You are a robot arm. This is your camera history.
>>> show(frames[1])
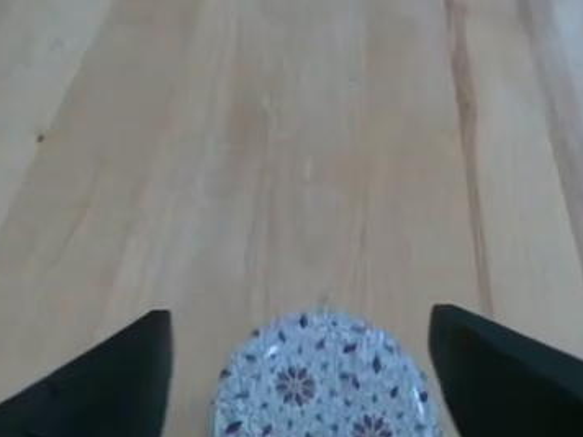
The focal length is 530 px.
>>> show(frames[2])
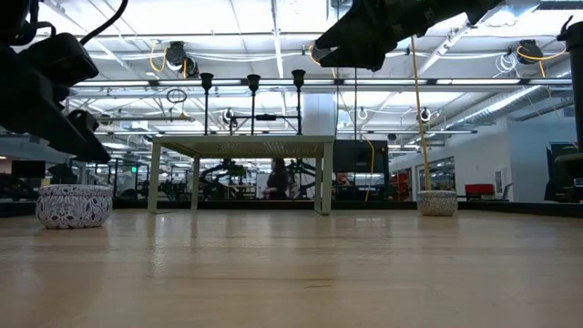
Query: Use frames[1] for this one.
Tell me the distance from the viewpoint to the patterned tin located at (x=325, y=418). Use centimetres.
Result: roughly 13.6 centimetres
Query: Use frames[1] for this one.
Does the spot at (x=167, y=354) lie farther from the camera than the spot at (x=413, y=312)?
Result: no
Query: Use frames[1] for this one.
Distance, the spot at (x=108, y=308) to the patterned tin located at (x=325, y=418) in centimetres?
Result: roughly 8.9 centimetres
